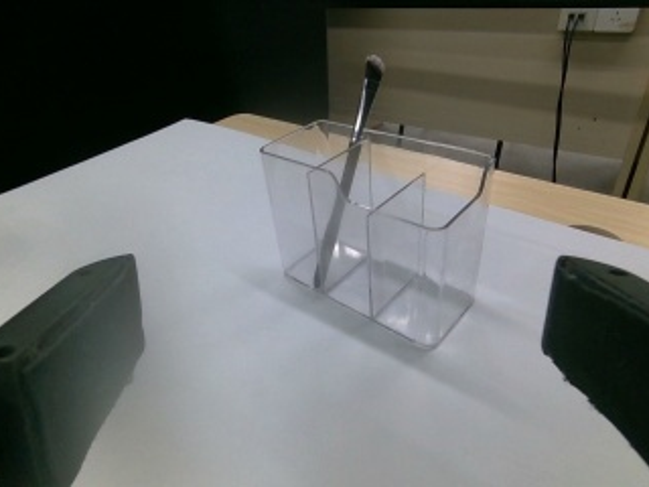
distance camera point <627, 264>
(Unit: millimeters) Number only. 304
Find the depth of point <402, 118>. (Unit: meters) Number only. 1.651
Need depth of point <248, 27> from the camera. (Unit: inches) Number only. 42.3
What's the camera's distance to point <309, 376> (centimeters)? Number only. 25.2
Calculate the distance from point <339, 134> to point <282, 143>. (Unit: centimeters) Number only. 4.0
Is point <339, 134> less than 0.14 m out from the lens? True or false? False
